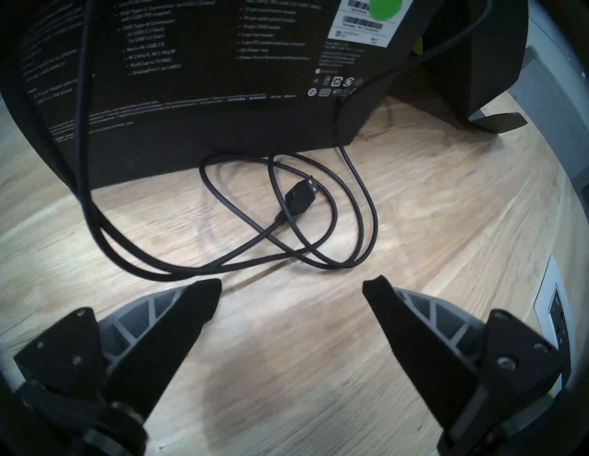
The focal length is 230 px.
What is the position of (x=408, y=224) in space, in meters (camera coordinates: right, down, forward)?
(0.093, 0.002, 0.172)

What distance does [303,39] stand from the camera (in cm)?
9.2

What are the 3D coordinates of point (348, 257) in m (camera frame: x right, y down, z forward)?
(0.038, 0.024, 0.147)

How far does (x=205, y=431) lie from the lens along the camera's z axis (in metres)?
0.09

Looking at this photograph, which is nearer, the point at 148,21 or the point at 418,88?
the point at 148,21

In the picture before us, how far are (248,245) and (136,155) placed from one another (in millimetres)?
82

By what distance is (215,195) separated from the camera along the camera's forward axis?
131 millimetres

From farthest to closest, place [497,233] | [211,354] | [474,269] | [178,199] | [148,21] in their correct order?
[497,233], [474,269], [178,199], [211,354], [148,21]

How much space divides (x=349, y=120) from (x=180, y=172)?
0.12m

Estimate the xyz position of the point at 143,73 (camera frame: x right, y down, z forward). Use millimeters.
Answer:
(-61, -61, 79)

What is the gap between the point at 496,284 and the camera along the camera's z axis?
0.563ft

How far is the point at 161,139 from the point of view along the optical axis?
0.376ft

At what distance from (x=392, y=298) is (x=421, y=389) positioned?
3.5 centimetres

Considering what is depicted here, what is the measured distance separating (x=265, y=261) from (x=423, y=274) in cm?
11.8

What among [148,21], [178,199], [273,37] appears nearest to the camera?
[148,21]

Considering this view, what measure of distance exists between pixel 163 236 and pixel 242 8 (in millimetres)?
119

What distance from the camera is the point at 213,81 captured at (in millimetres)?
96

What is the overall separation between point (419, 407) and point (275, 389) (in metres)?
0.10

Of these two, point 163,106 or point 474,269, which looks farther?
point 474,269

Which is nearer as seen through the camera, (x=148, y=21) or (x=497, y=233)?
(x=148, y=21)

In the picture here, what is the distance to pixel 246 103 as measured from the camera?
0.12 m

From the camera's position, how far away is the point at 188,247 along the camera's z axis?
127 mm

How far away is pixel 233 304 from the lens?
12.0 centimetres
